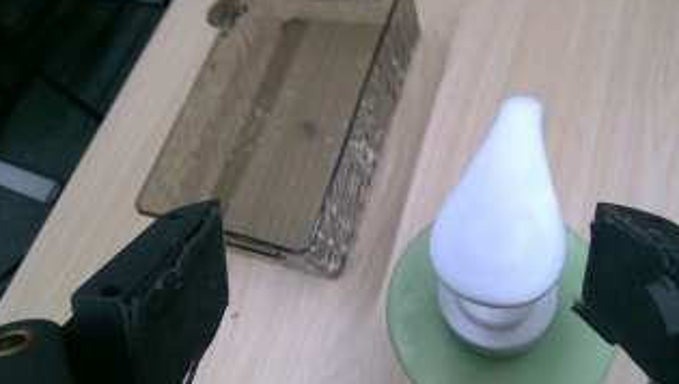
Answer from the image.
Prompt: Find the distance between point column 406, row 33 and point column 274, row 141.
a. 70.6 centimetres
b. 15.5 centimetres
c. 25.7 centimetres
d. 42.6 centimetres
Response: b. 15.5 centimetres

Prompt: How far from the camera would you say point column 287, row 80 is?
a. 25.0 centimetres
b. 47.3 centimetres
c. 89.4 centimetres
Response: b. 47.3 centimetres

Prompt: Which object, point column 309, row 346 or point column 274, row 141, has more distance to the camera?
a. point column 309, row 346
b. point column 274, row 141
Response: b. point column 274, row 141

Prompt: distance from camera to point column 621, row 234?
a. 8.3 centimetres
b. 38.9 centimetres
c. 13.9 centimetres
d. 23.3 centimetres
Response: a. 8.3 centimetres

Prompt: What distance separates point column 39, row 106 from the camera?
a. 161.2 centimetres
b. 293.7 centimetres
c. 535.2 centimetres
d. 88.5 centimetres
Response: a. 161.2 centimetres

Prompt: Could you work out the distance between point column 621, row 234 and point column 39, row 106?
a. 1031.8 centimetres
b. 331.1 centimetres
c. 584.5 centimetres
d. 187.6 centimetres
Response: d. 187.6 centimetres

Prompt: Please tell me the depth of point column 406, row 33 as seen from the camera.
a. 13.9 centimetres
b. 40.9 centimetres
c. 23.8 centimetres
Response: b. 40.9 centimetres

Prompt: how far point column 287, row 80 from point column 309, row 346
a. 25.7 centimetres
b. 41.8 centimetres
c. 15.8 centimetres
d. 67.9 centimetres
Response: a. 25.7 centimetres

